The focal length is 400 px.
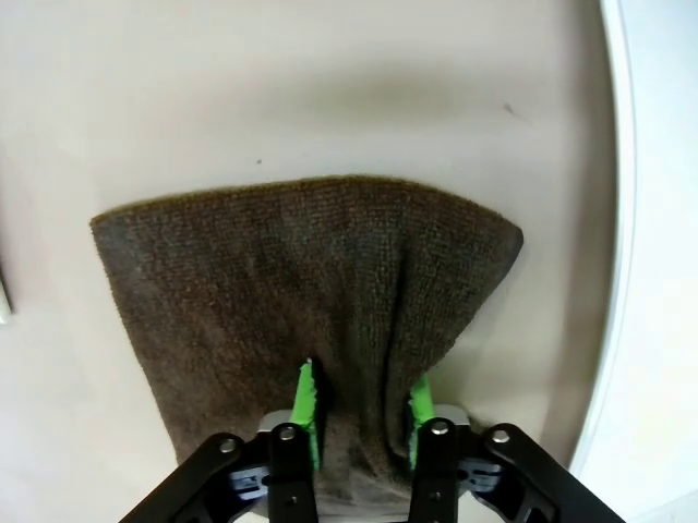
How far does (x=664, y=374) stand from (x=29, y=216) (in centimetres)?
32.0

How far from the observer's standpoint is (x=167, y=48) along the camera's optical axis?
0.399 feet

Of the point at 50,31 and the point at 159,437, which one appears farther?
the point at 159,437

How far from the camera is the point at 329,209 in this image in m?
0.132

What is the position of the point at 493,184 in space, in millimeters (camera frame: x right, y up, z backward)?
(50, 29, -131)

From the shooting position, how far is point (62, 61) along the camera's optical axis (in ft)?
0.404

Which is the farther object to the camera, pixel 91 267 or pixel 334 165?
pixel 91 267

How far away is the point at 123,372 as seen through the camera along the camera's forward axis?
170mm

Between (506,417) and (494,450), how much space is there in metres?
0.076

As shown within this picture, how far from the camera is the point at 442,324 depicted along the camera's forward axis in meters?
0.137

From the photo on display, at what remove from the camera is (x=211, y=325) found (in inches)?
5.91

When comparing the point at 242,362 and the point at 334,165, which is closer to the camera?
the point at 334,165

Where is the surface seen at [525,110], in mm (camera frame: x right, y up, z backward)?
(61, 55, -121)

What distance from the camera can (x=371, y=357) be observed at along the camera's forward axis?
5.57 inches

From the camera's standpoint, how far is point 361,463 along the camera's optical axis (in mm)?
157

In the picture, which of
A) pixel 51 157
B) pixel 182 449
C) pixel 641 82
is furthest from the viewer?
pixel 182 449

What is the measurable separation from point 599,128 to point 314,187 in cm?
10.7

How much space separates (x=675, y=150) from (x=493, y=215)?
8.8 cm

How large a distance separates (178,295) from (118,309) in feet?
0.115

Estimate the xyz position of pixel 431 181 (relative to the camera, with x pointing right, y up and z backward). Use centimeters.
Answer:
(2.8, 3.0, -13.2)

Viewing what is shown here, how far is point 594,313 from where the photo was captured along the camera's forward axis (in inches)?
5.58

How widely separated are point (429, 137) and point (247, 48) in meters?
0.071

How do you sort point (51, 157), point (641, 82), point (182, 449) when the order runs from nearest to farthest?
point (641, 82) → point (51, 157) → point (182, 449)
